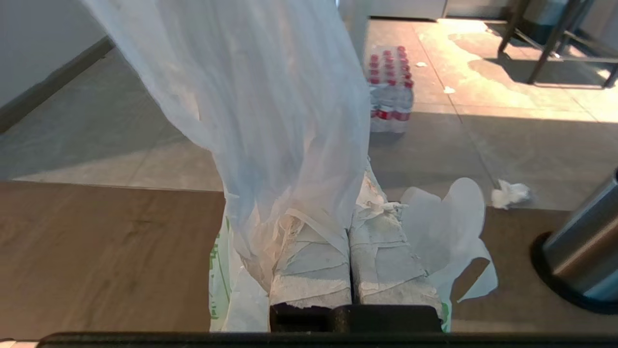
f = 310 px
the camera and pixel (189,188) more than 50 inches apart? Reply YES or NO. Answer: NO
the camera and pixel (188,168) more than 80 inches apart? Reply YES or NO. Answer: NO
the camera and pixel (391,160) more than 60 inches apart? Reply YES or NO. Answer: NO
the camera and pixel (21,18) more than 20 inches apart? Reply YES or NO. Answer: YES
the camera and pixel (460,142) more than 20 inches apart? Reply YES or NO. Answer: YES
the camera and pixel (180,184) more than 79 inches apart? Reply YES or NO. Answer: NO
